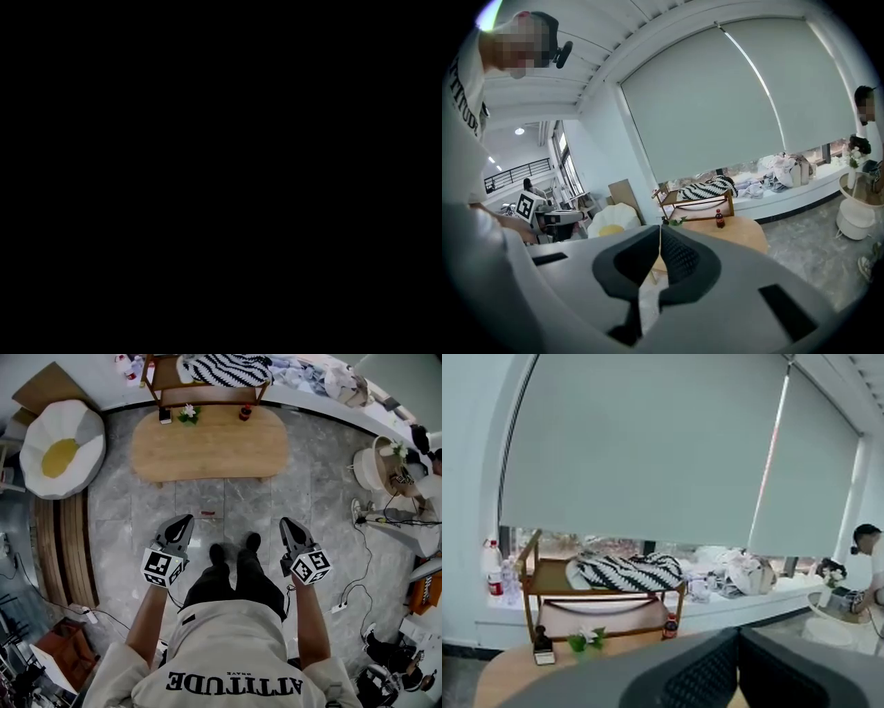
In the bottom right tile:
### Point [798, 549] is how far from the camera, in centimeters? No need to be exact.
185 cm

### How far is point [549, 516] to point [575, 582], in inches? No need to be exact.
19 in

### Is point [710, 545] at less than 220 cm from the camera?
yes

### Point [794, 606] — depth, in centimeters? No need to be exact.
178 cm

